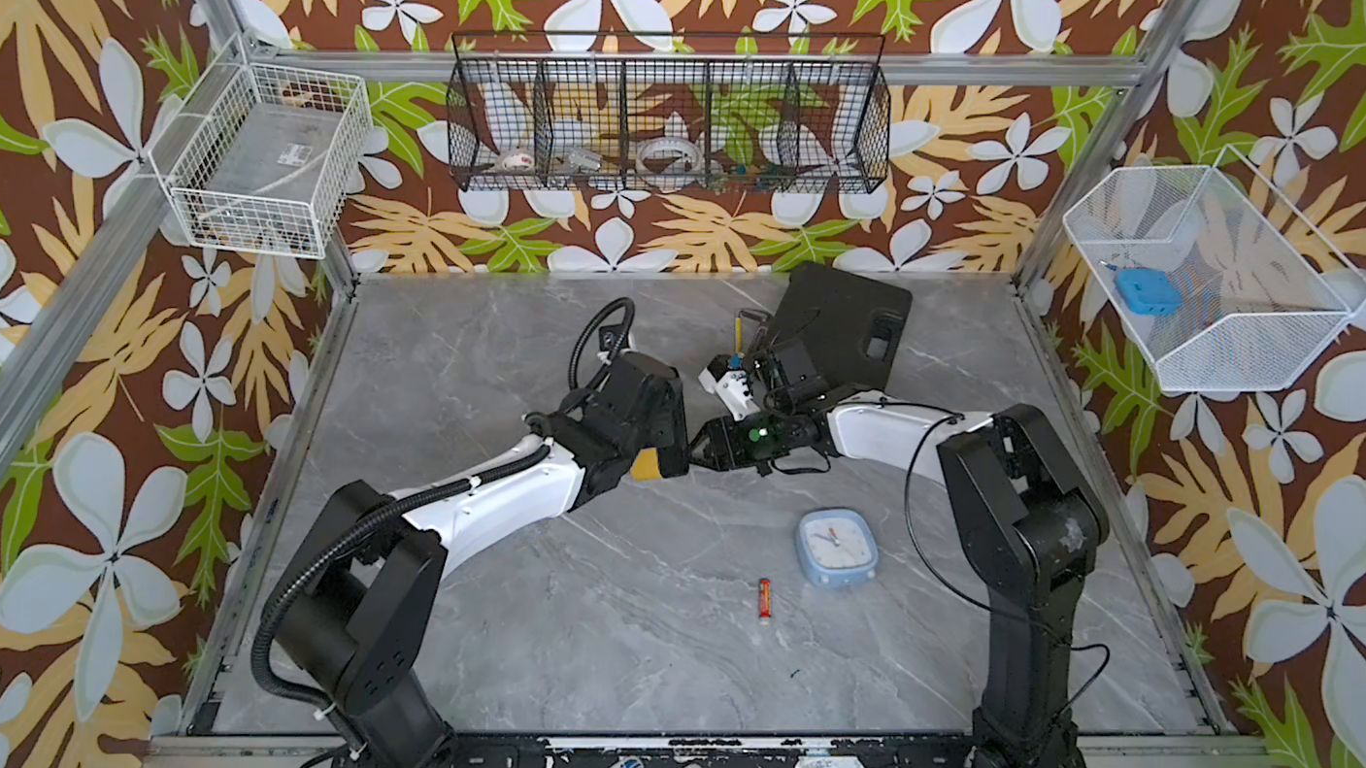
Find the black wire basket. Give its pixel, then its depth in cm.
(543, 113), 98.4 cm
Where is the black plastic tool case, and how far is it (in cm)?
(833, 327), 108.5 cm
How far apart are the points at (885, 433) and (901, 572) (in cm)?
33.8
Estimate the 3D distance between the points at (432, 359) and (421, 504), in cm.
65.2
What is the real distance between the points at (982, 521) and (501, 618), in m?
0.581
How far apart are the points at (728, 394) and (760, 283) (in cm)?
36.2
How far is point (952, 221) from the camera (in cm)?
117.7
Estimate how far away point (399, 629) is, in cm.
45.5
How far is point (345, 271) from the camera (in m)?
1.233
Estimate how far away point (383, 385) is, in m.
1.087
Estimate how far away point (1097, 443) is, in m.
1.080
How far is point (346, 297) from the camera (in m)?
1.257
